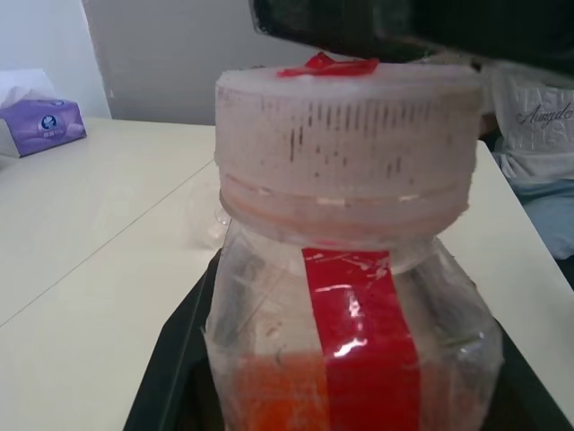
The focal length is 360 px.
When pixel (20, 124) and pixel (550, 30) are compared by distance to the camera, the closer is pixel (550, 30).
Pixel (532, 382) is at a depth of 0.064 metres.
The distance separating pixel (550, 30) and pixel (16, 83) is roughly 0.692 metres.
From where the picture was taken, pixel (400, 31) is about 0.060 metres away.
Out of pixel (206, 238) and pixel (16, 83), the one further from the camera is pixel (16, 83).
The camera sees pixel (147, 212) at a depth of 0.372 metres.
